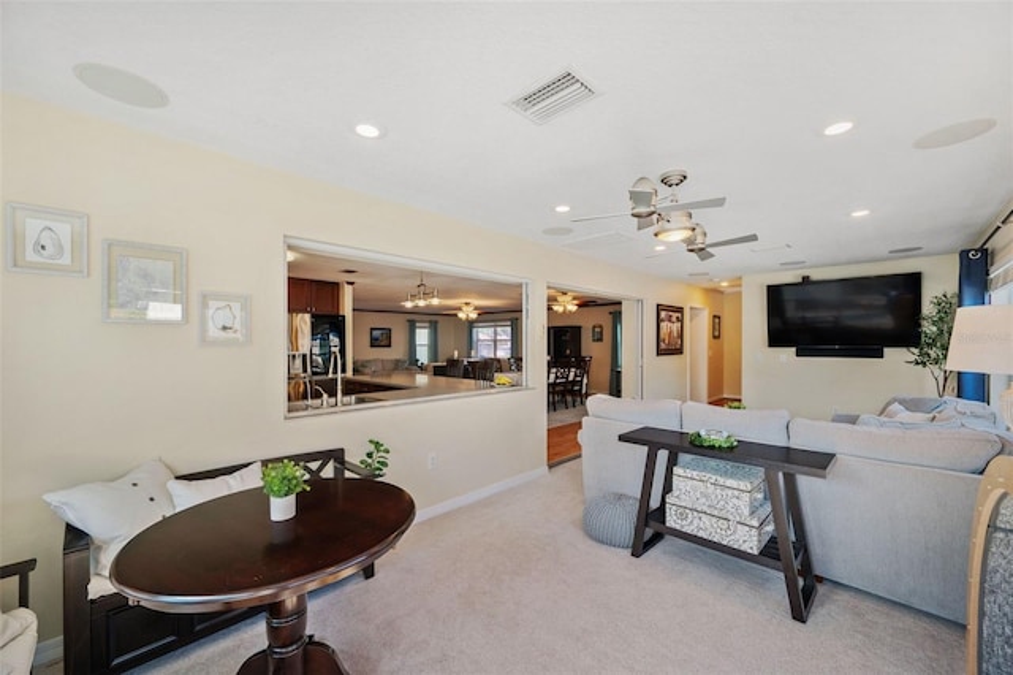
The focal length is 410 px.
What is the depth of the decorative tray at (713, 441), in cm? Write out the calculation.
Opposite edges: (688, 438), (739, 441)
Physical span ~ 29.2 cm
Apparent span = sqrt((739 - 688)**2 + (441 - 438)**2) = 51 px
Distance = focal length * physical span / apparent span = 410 * 29.2 / 51 = 234.7 cm
